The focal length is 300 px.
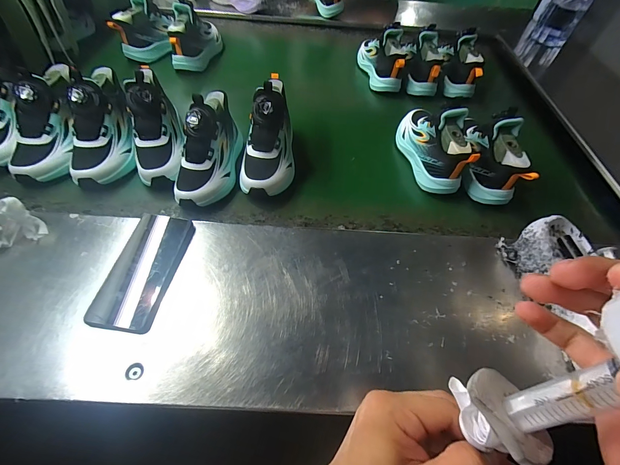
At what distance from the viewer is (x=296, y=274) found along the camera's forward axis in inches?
15.88

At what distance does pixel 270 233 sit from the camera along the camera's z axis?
0.443 m

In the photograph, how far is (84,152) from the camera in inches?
19.94

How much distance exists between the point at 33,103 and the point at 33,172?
11.5 centimetres

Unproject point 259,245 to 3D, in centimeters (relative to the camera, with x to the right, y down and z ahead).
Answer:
(-7.2, 1.8, 42.8)

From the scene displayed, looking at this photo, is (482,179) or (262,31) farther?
(262,31)

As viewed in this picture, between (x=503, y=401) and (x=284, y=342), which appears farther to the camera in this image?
(x=284, y=342)

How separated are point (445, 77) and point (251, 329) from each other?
751 millimetres

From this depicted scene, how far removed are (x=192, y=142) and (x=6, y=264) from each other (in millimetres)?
306

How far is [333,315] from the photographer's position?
0.372 m

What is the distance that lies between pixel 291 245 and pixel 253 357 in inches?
6.24

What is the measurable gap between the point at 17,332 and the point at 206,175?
0.995ft

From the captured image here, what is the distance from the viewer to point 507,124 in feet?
1.577

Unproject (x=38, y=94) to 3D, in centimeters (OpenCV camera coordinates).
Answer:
(-44.8, -22.7, 49.4)

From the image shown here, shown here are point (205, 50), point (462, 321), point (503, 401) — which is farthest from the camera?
point (205, 50)

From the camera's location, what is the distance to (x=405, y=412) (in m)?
0.172

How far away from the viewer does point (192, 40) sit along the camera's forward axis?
709 millimetres

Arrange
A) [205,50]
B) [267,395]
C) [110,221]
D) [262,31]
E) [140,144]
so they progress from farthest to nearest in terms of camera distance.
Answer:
[262,31]
[205,50]
[140,144]
[110,221]
[267,395]

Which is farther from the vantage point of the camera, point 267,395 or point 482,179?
point 482,179

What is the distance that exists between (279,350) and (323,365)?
0.173 feet

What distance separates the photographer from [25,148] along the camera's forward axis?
0.515 m

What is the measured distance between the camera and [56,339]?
0.340 m

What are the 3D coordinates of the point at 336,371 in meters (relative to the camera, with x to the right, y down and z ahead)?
(0.030, 0.156, 0.336)
